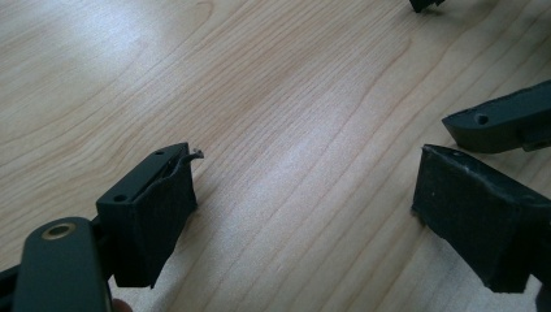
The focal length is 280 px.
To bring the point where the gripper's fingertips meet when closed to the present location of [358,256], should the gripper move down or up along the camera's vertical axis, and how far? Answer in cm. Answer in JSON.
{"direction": "down", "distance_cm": 3.1}

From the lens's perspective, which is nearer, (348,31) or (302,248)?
(302,248)

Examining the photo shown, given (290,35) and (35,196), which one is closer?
(35,196)

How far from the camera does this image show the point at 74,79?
0.419ft

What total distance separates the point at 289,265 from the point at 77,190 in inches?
3.23

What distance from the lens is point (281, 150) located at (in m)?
0.11

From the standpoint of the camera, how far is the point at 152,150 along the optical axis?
4.38 inches

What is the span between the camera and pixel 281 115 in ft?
0.39

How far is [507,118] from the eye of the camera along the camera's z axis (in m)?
0.08

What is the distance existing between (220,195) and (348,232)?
0.05 m

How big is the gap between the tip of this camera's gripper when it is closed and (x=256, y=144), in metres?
0.02

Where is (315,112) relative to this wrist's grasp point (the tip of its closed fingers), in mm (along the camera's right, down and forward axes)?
(7, -20, 7)

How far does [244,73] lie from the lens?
12.8 cm

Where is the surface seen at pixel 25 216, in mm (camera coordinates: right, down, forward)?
(-89, 21, 100)

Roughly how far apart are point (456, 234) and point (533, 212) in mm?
20

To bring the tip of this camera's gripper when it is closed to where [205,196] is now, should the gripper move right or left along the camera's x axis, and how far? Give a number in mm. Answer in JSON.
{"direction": "left", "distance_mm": 35}

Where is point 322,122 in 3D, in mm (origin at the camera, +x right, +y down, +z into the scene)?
(19, -14, 116)

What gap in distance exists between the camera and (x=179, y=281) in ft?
0.29

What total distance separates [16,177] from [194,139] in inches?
2.68

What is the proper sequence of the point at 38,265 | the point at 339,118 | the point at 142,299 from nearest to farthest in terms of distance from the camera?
the point at 38,265, the point at 142,299, the point at 339,118

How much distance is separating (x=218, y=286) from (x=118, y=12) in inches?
5.77

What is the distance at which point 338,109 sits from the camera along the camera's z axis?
0.389ft

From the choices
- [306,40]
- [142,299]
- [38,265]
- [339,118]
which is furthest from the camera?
[306,40]

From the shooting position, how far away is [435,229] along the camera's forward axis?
8.2 centimetres

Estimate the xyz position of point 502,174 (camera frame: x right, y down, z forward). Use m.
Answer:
(0.054, 0.004, 0.066)

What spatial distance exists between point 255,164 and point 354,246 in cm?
4.6

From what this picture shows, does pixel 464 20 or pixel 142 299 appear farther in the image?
pixel 464 20
